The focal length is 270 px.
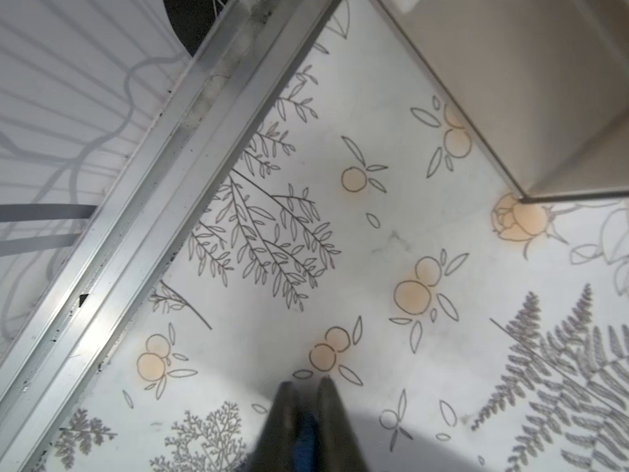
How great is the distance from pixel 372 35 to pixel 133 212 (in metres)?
0.104

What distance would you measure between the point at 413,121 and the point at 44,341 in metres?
0.161

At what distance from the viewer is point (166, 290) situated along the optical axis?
0.100 metres

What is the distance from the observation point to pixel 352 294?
0.097 m

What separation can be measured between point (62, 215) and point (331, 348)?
0.428 ft

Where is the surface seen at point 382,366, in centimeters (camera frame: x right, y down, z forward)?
(2.3, 4.3, 9.7)

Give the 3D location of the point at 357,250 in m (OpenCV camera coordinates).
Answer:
(0.014, 0.005, 0.096)

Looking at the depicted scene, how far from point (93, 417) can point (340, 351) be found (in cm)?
10.0

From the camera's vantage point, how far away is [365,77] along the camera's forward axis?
93 mm

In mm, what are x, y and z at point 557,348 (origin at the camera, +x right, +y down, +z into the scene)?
(83, 36, 98)

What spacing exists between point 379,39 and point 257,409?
0.128 metres

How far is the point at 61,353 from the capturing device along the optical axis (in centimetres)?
10.4

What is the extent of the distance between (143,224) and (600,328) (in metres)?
0.166

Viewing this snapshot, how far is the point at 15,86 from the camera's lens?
0.079m

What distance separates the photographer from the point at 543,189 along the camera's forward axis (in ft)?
0.282

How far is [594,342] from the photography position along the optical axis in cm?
9.9

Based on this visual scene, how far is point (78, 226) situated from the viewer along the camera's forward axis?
128 millimetres

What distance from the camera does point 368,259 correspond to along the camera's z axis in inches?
3.79
